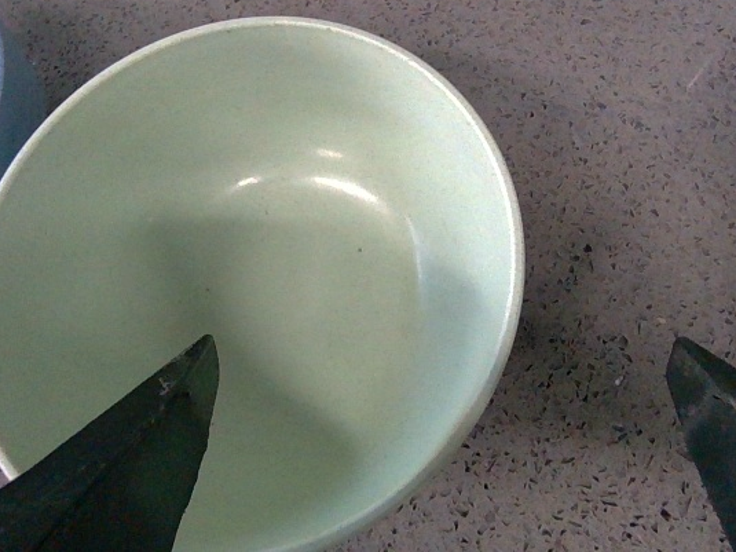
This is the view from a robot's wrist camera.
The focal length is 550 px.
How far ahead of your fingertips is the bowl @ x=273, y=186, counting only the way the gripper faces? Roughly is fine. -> 4 in
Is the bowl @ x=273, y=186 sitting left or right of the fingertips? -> left
